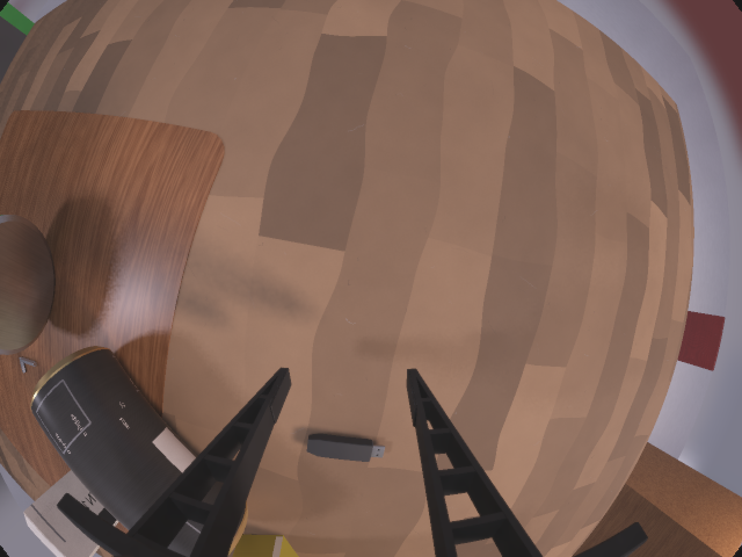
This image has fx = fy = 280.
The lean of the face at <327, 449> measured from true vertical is 90 deg.
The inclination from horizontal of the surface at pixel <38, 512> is 90 deg.
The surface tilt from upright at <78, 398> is 35 deg.
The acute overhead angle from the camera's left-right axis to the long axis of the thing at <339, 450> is 10 deg.
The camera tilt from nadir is 6 deg.
